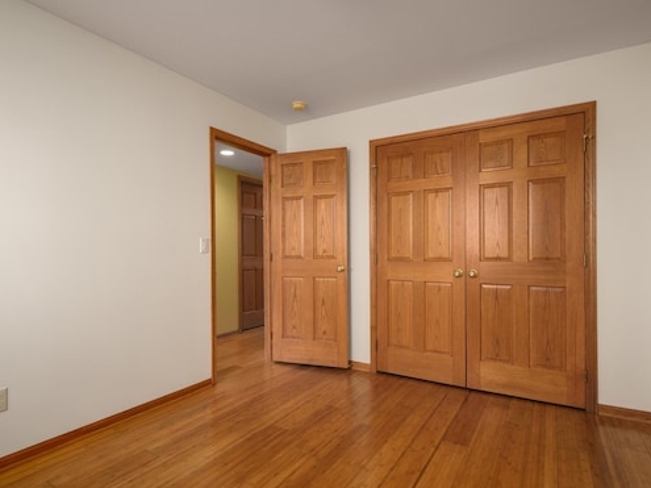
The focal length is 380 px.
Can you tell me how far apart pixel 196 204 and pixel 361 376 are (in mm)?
2067

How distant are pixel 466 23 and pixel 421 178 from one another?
4.03 ft

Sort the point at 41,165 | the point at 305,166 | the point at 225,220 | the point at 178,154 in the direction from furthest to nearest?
the point at 225,220 > the point at 305,166 > the point at 178,154 > the point at 41,165

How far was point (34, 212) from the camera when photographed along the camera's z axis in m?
1.98

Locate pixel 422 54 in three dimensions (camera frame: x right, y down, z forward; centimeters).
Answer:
(66, -131, 267)

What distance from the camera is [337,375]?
11.2ft

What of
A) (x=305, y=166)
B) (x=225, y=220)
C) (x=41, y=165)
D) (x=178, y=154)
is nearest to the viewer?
(x=41, y=165)

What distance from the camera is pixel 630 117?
2.62m

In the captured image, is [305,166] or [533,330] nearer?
[533,330]

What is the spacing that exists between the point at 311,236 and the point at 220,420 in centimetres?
183

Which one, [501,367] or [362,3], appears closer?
[362,3]

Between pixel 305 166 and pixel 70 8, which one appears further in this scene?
pixel 305 166

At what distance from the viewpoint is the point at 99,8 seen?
6.73ft

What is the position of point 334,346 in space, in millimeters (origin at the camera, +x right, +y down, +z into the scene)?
(77, 971, 3555)

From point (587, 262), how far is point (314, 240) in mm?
2127

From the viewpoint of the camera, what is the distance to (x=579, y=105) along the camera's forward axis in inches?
108

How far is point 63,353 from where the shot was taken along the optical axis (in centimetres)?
210

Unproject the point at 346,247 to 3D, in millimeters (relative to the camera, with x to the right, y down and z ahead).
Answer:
(186, 39, 3544)

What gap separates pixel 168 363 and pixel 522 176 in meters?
2.97

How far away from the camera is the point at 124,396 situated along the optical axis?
2.42 meters

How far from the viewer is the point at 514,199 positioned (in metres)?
2.91

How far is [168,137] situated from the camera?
2776 millimetres

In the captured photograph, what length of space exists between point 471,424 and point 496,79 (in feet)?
8.34
